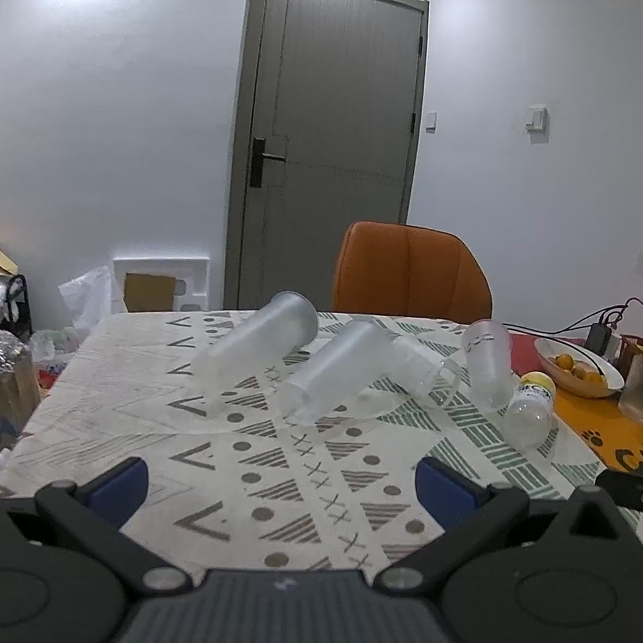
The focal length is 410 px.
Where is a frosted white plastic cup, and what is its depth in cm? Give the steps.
Location: (417, 367)
Edges: (409, 393), (433, 352)
Apparent size = sqrt((433 - 409)**2 + (393 - 352)**2) = 48 px
Physical size ~ 5.8 cm
Distance from the camera = focal length * physical size / apparent size = 410 * 5.8 / 48 = 49.5 cm
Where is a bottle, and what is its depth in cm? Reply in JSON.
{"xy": [526, 427], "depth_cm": 40.6}
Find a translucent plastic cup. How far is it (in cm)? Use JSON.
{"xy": [486, 343], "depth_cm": 53.7}
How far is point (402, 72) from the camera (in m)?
1.551
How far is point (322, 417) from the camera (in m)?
0.450
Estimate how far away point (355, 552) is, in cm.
29.0
